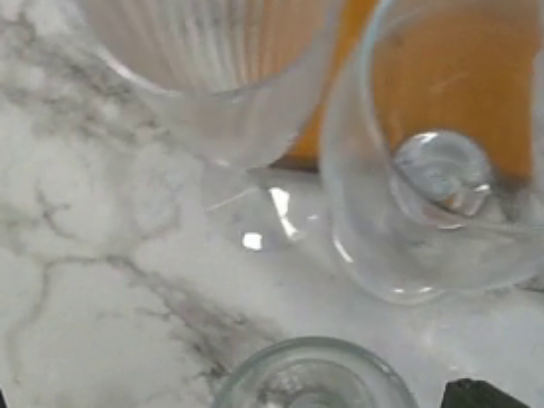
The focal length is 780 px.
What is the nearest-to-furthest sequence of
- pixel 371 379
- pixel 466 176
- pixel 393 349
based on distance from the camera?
pixel 371 379
pixel 466 176
pixel 393 349

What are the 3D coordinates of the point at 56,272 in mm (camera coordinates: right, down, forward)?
(-100, 32, 354)

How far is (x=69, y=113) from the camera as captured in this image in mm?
368

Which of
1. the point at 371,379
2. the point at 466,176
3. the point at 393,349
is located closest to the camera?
the point at 371,379

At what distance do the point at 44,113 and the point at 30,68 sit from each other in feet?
0.077

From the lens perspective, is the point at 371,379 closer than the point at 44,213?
Yes

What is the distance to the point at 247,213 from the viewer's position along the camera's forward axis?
0.355 m

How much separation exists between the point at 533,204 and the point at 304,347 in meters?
0.162

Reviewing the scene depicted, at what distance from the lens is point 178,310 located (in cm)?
34.8

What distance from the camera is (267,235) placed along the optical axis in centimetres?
35.2

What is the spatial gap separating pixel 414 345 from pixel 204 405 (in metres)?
0.097

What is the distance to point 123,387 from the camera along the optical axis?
34.3 centimetres

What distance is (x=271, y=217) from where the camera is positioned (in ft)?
1.160

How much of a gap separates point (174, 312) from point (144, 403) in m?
0.043

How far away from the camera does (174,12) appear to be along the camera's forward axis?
0.186 m

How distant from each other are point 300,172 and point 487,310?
0.104 metres

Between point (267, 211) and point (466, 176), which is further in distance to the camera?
point (267, 211)

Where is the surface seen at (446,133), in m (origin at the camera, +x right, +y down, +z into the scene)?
(0.055, -0.022, 0.250)

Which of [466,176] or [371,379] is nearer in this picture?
[371,379]

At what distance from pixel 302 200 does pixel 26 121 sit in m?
0.136

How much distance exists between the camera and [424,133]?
25.0 cm

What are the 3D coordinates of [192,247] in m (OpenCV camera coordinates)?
(-0.036, 0.020, 0.353)

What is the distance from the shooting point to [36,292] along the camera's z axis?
13.91 inches
